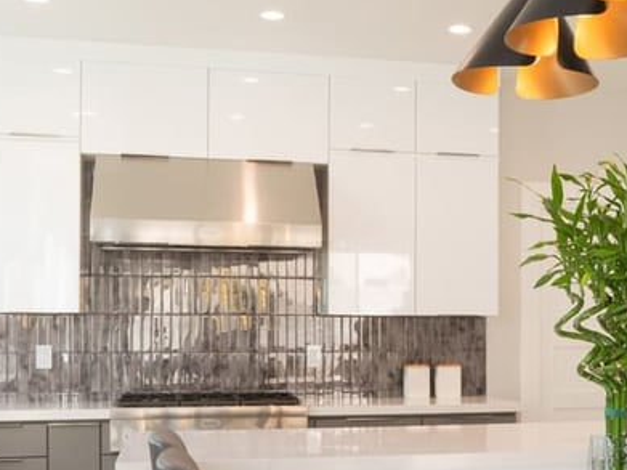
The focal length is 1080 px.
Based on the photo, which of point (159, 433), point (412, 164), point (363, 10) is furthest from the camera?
point (412, 164)

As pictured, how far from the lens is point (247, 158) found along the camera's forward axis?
547cm

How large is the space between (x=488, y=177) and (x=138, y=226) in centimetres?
177

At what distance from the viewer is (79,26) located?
203 inches

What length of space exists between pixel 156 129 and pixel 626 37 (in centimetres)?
340

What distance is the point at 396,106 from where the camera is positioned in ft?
18.4

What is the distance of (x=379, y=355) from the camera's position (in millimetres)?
5841

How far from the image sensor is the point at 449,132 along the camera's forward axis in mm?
5615

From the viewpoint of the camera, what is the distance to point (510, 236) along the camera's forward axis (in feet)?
19.5

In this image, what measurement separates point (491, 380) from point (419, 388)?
0.54 m

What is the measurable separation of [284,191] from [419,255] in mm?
763

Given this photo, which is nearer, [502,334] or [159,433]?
[159,433]

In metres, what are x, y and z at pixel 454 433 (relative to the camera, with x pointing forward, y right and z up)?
(3.35, 0.44, -0.63)

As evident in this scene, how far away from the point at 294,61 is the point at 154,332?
1.56m

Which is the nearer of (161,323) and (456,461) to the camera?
(456,461)

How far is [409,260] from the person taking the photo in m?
5.55

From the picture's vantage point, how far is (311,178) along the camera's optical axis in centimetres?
545

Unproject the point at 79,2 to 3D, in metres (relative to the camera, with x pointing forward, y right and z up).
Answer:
(4.76, -0.95, 0.96)

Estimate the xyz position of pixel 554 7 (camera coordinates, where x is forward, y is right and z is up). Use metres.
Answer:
(1.99, 0.45, 0.42)

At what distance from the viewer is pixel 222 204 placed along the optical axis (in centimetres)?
532

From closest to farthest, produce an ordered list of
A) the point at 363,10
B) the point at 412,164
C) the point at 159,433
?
the point at 159,433 → the point at 363,10 → the point at 412,164

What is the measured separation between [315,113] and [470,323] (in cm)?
143

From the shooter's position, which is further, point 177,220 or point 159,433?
point 177,220
